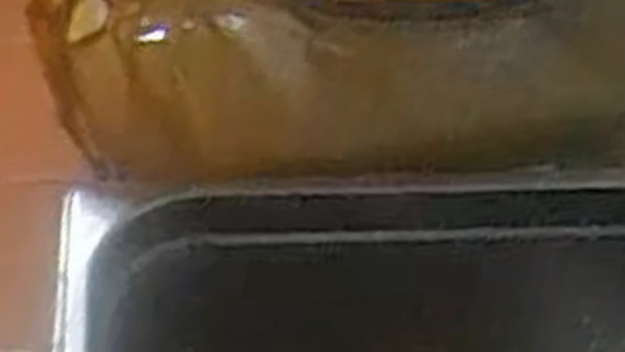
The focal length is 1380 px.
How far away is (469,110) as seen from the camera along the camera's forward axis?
1.801 feet

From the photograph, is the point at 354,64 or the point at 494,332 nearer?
the point at 354,64

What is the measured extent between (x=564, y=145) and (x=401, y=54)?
0.285 ft

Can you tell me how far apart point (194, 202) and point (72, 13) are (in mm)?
83

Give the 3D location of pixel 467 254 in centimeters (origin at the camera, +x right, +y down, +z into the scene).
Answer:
(6.3, 3.2, 55.9)

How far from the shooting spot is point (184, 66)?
0.528 m

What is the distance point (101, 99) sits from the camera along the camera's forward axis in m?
0.556

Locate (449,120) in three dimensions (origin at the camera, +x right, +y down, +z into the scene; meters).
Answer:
(0.055, -0.022, 0.555)

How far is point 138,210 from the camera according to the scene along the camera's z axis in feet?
1.666

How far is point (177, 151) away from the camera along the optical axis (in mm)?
576

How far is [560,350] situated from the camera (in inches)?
23.46

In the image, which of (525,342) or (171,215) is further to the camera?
(525,342)

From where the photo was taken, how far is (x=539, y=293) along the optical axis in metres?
0.578

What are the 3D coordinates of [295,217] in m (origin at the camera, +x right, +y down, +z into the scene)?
(-0.007, 0.016, 0.522)

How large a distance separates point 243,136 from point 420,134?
72 mm

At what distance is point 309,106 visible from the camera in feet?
1.806

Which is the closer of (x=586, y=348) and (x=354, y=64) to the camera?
(x=354, y=64)

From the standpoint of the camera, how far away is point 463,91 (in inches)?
21.39

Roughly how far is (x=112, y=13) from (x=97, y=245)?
0.285ft

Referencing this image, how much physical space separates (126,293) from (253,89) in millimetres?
94

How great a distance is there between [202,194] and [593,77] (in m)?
0.159
